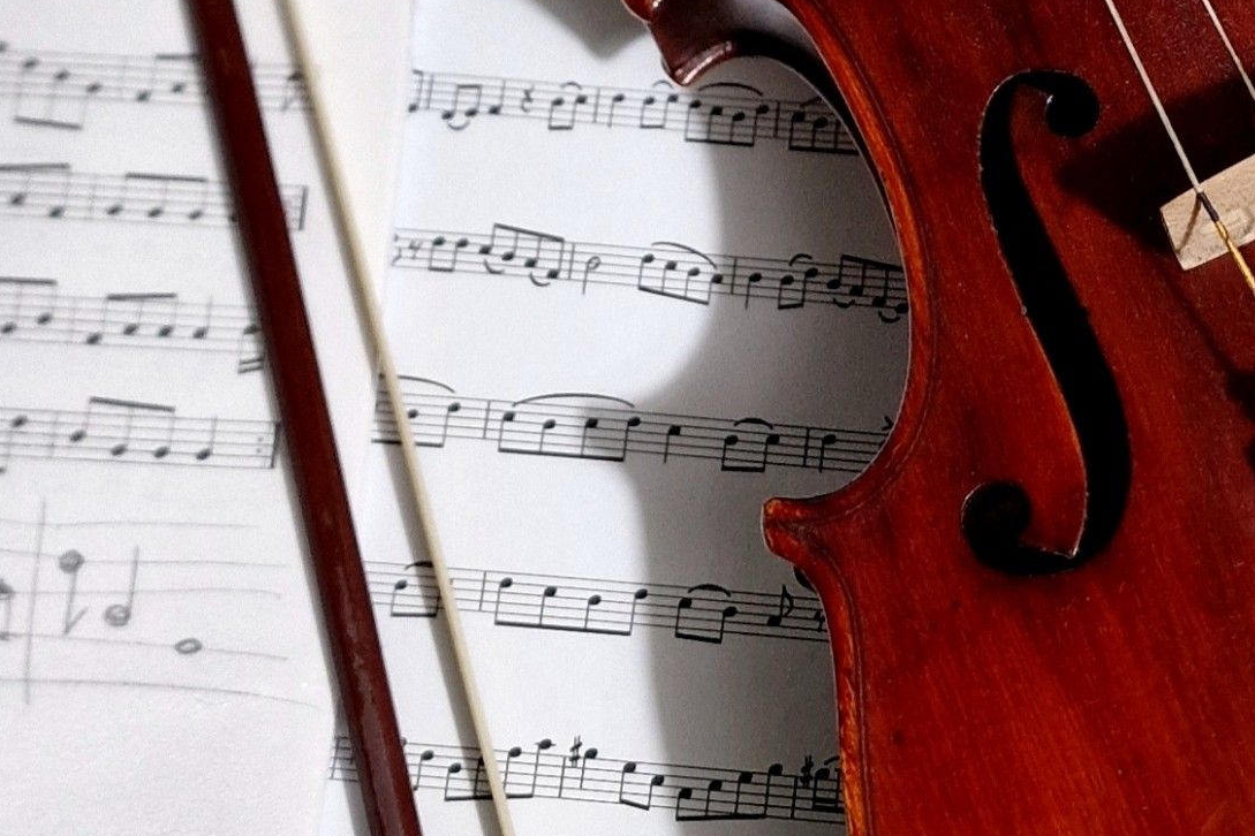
Q1. The violin f-hole @ [1053, 335], length end to end? Answer in centimetres. Reply in plain English.
A1. The physical length of the violin f-hole @ [1053, 335] comes to roughly 6.8 centimetres.

Q2. Estimate the distance between the camera and the violin f-hole @ [1053, 335]. Answer in centimetres. Reply in plain English.
A2. The violin f-hole @ [1053, 335] is at a depth of 43.0 centimetres.

